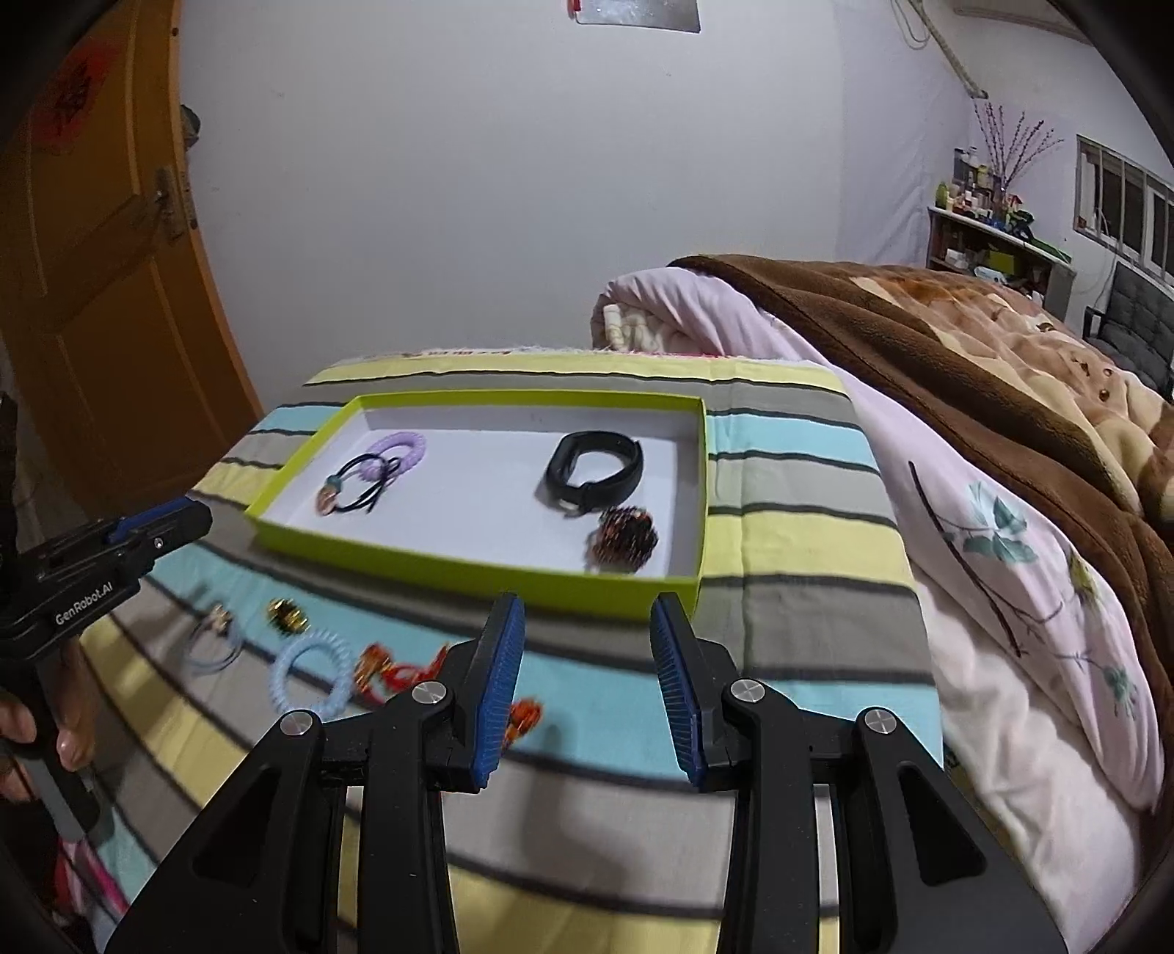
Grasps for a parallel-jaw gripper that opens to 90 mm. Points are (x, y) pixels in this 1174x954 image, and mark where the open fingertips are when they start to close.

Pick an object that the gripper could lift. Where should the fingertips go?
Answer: [[580, 548], [677, 544]]

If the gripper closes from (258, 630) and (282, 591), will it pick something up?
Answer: No

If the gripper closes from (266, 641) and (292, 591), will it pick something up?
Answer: Yes

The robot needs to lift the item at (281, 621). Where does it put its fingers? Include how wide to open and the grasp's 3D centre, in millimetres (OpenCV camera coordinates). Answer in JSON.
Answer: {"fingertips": [[274, 644], [301, 593]], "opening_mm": 37, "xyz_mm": [-170, 72, 212]}

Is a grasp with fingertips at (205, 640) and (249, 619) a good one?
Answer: Yes

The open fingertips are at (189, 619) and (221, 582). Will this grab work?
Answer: No

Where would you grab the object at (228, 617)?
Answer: [[220, 650], [232, 594]]

